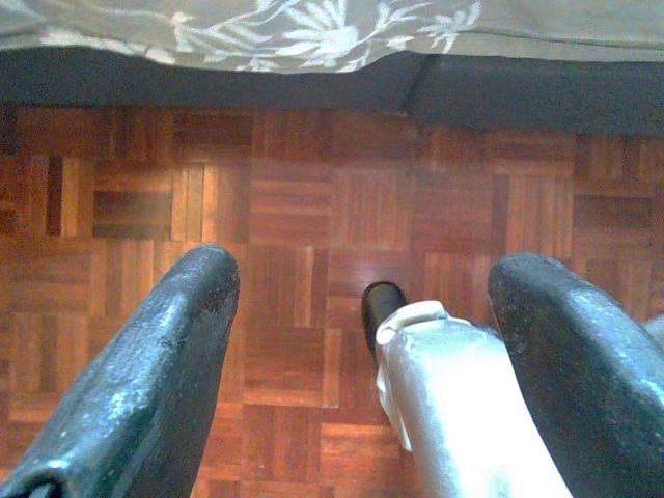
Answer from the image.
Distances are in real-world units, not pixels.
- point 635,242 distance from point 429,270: 0.356 metres
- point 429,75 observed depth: 0.448 metres
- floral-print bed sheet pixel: 310,26
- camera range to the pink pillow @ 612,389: no pink pillow in this image
